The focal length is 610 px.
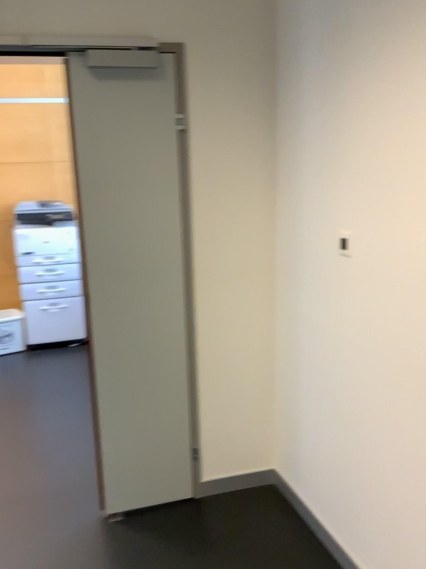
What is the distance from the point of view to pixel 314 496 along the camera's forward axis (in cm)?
259

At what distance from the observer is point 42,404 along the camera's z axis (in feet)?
13.4

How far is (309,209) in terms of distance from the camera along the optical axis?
7.97ft

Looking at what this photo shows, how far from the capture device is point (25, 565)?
2451mm

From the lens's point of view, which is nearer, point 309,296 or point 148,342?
point 309,296

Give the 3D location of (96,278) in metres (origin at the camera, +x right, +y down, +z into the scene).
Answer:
(-0.49, -0.02, 2.60)

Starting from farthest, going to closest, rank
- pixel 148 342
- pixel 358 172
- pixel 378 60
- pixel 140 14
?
pixel 148 342 > pixel 140 14 > pixel 358 172 > pixel 378 60

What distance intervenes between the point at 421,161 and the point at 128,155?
4.12ft

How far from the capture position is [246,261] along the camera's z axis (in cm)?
280

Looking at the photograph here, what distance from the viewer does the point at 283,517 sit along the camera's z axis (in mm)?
2740

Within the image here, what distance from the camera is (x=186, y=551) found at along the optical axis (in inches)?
98.9

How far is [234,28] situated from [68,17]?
67 centimetres

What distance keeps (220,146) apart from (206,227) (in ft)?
1.15

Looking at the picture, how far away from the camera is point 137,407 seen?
2760 mm

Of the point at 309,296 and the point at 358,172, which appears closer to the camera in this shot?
the point at 358,172

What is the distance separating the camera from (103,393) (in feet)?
8.83

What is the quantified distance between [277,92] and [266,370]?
1.26 meters

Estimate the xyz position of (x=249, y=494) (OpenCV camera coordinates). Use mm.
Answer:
(175, 1011, 2922)

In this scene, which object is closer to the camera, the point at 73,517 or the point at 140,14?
the point at 140,14

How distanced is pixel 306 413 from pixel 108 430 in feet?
2.89

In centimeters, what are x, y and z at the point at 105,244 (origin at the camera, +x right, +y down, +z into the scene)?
(-45, -17, 258)

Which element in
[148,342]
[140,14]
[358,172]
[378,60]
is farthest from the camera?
[148,342]

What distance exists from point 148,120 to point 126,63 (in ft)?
0.77
